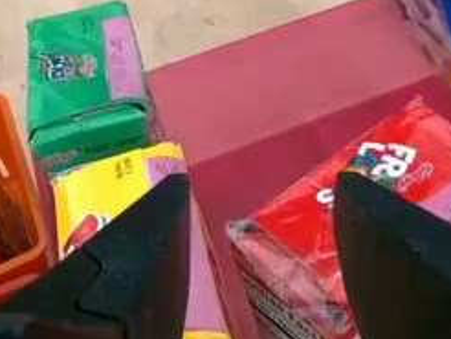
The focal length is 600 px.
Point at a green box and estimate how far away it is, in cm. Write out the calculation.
Pixel: (92, 109)
Edge pixels: (28, 100), (142, 72)
Size in the image = √((142 − 28)² + (100 − 72)²) = 117 px
True size ≈ 4.1 cm
Depth = focal length × true size / size in the image = 600 × 4.1 / 117 = 21.0 cm
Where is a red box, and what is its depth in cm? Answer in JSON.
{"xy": [413, 153], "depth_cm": 16.2}
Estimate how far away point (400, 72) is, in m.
0.343
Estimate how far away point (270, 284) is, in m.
0.151
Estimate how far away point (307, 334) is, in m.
0.154
